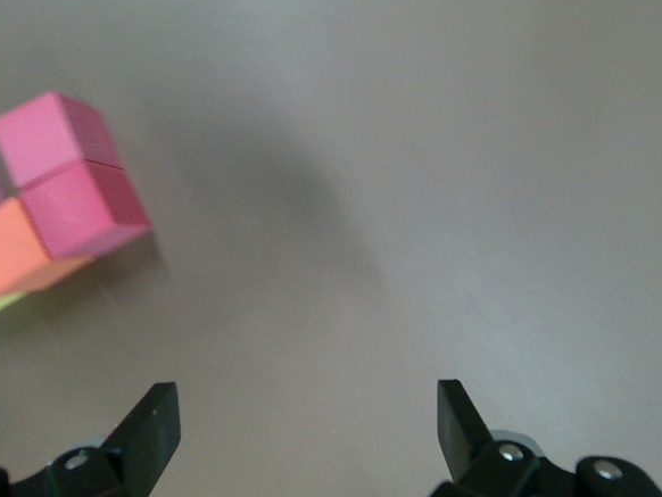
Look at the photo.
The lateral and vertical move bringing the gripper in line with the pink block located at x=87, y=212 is 18.2 cm to the left and 5.0 cm up.
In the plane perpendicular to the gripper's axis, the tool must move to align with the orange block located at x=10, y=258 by 24.2 cm to the left and 1.4 cm up.
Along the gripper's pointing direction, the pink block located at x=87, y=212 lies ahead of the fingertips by 18.4 cm.
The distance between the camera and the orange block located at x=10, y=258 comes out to 33.9 cm.
